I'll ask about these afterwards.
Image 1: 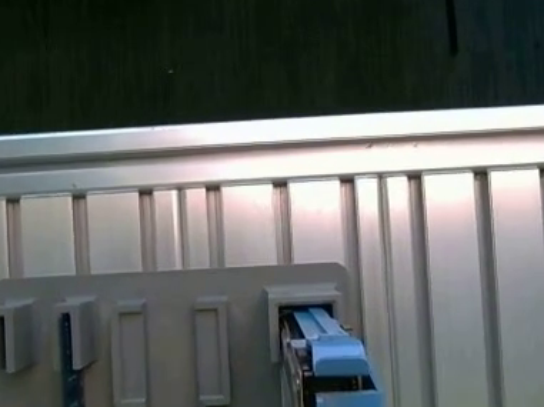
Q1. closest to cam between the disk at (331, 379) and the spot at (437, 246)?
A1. The disk at (331, 379) is closer to the camera.

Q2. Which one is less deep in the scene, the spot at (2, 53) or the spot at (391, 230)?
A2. Pretty sure it's the spot at (391, 230).

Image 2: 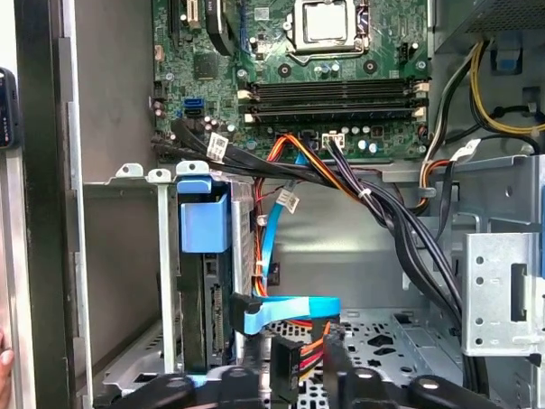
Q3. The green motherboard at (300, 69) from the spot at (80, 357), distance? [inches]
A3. Approximately 10.7 inches.

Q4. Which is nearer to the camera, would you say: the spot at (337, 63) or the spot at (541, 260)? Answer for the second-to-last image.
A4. The spot at (541, 260) is nearer the lens.

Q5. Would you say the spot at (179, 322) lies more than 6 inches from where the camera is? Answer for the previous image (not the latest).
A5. Yep.

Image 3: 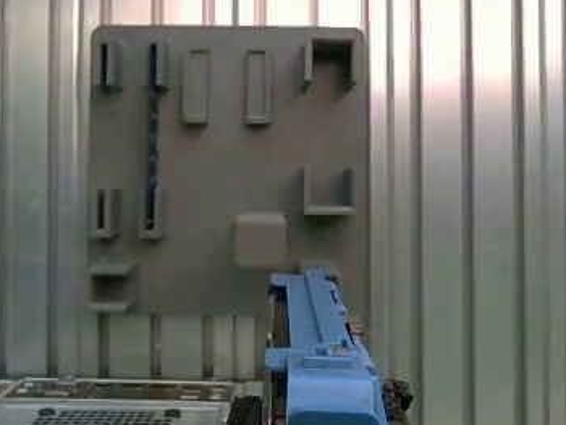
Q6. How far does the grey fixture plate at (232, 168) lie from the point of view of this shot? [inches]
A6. The grey fixture plate at (232, 168) sits about 18.8 inches away.

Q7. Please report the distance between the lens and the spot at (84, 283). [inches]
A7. 19.2 inches or so.

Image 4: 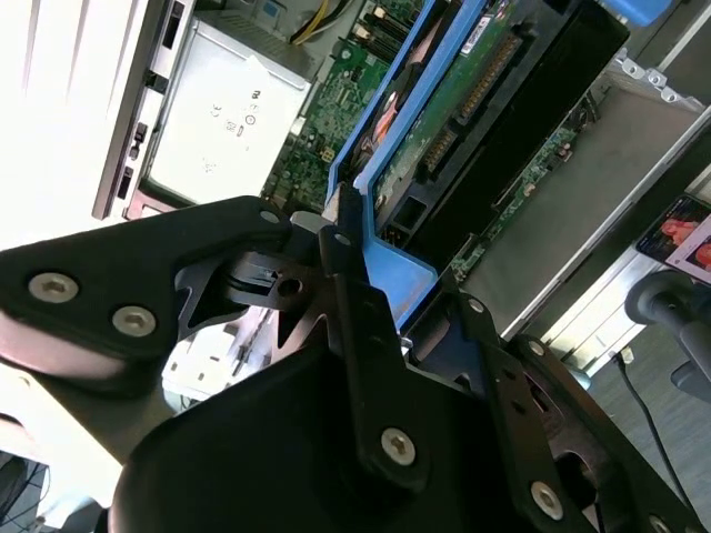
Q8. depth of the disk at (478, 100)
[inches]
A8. About 4.7 inches.

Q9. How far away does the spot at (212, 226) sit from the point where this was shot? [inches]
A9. Approximately 3.8 inches.

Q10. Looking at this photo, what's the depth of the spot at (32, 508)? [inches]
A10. That's 79.8 inches.

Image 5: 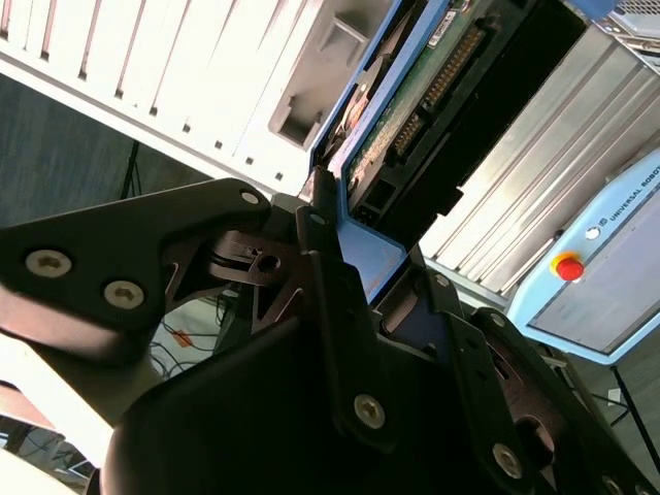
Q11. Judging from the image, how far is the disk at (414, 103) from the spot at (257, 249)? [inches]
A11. About 2.5 inches, straight-line.

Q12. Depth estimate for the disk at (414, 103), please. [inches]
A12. I'd say 4.7 inches.

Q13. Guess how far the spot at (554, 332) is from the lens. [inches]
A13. The spot at (554, 332) sits about 22.9 inches away.

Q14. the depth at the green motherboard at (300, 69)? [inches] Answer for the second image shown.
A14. It's 12.5 inches away.

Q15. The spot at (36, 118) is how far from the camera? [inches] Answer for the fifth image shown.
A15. The camera is 50.7 inches from the spot at (36, 118).

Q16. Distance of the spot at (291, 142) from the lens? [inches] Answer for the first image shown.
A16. The depth is 13.2 inches.

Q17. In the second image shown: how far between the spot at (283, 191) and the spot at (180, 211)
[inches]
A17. I get 4.5 inches.

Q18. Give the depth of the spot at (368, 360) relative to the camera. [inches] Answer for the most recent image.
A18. Maybe 3.0 inches.

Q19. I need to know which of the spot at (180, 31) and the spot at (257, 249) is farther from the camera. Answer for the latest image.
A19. The spot at (180, 31) is farther.

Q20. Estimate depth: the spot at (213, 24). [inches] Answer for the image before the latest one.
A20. Its depth is about 10.8 inches.

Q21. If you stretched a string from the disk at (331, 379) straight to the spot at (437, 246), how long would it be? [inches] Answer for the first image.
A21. I get 7.0 inches.

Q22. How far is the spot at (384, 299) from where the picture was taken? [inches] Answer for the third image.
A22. The depth is 19.5 inches.

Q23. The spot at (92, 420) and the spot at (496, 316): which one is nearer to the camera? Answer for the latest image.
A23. The spot at (92, 420) is in front.

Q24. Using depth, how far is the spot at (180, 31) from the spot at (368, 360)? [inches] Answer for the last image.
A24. They're about 17.6 inches apart.

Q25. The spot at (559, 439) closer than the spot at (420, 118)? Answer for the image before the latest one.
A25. Yep.

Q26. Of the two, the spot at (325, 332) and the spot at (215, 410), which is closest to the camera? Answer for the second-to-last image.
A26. The spot at (215, 410) is closer.

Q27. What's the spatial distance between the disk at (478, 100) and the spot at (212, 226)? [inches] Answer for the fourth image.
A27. About 3.1 inches, straight-line.

